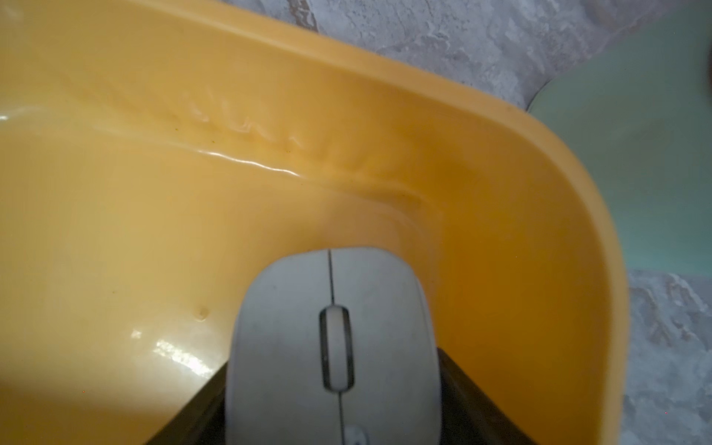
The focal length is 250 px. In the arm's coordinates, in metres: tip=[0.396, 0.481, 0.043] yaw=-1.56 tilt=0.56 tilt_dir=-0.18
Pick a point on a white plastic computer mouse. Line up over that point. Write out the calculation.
White plastic computer mouse: pixel (322, 309)
Spot straight below the gripper: (338, 340)
Error right in the image ≈ -0.010 m
Error up in the image ≈ 0.024 m
Image right, in the arm's axes = (cos(yaw), sin(yaw)) = (cos(-1.56), sin(-1.56)) = (0.011, -1.000)
Image up, in the arm's axes = (-sin(yaw), cos(yaw)) = (1.000, 0.011)
Move = error right × image right + error up × image up = -0.010 × (0.011, -1.000) + 0.024 × (1.000, 0.011) = (0.024, 0.010) m
Target = tip + move = (0.396, 0.481) + (0.024, 0.010) = (0.420, 0.491) m
Distance to move = √(0.024² + 0.010²) = 0.026 m
Lined up to begin with (within 0.02 m)? 0.026 ≥ 0.02, so no
